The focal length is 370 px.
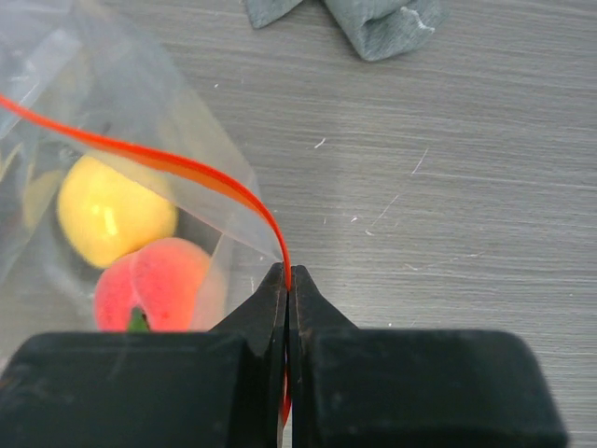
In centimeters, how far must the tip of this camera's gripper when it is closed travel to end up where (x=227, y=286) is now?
15.9

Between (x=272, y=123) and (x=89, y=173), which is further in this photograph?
(x=272, y=123)

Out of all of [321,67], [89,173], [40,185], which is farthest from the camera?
[321,67]

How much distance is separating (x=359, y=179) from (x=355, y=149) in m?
0.027

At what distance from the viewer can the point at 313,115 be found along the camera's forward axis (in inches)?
12.60

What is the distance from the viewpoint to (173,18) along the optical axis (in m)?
0.312

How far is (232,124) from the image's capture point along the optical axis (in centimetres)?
31.1

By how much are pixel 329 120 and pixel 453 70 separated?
0.426 feet

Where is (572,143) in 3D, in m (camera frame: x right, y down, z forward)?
(0.267, -0.082, 0.348)

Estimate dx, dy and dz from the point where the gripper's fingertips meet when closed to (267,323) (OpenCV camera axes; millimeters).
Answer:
(-4, 5, -63)

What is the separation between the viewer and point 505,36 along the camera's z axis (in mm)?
347

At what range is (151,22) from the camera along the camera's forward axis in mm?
309

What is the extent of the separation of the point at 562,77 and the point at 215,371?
0.445m

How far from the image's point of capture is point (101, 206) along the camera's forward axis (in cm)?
22.7

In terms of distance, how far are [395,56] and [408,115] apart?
0.183ft

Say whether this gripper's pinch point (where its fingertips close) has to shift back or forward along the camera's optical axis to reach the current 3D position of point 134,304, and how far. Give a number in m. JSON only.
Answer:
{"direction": "forward", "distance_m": 0.047}

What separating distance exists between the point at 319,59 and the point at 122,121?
17.6 centimetres

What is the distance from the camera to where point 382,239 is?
0.319m

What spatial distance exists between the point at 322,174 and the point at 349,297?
0.354ft

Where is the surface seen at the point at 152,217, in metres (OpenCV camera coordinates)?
(-0.094, -0.008, 0.244)

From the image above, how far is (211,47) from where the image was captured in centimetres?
31.4

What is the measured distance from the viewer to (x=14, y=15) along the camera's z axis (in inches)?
11.67

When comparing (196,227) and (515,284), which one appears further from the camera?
(515,284)

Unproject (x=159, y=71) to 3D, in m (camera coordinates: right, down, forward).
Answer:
(-0.112, -0.131, 0.304)

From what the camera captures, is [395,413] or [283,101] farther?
[283,101]

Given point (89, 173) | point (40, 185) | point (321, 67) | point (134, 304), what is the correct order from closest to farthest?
1. point (134, 304)
2. point (89, 173)
3. point (40, 185)
4. point (321, 67)

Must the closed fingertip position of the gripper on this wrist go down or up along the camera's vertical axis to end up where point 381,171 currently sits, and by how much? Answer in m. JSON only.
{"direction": "up", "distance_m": 0.068}
